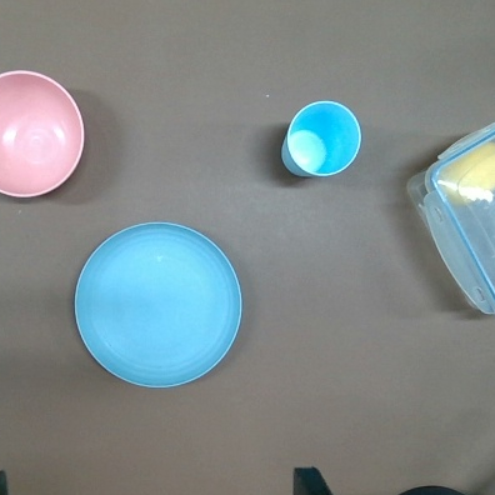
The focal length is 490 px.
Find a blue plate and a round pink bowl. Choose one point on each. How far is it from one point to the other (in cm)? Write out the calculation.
Blue plate: at (158, 290), depth ≈ 59.7 cm
Round pink bowl: at (21, 131), depth ≈ 56.4 cm
Difference across the image ≈ 24.4 cm
Depth difference = 59.7 - 56.4 = 3.3 cm
Distance = √(difference across the image² + depth difference²) = √(24.4² + 3.3²) = 24.6 cm
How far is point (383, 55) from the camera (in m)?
0.568
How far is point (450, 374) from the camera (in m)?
0.612
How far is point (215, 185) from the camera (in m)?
0.586
